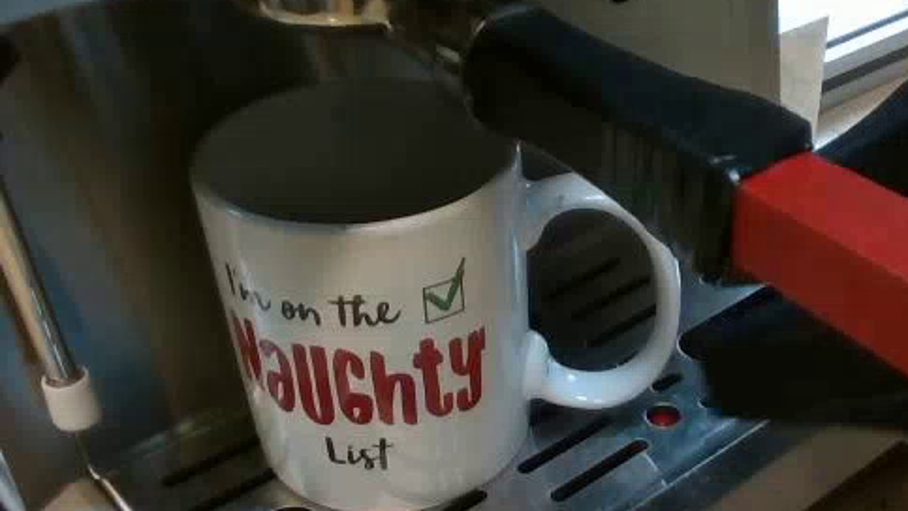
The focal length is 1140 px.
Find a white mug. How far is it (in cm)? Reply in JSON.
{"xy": [373, 224], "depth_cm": 26.1}
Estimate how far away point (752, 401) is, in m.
0.28
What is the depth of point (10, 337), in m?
0.30
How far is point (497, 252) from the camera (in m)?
0.29
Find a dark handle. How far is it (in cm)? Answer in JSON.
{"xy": [662, 139], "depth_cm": 19.3}
